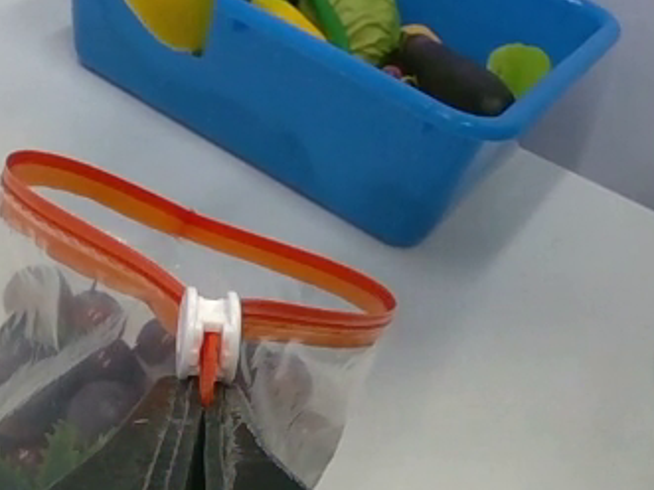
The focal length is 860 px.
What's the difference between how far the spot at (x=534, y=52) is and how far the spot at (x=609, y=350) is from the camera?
3.7 inches.

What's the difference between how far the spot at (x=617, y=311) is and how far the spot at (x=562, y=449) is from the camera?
4.9 inches.

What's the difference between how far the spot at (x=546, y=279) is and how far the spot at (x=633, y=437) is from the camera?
4.1 inches.

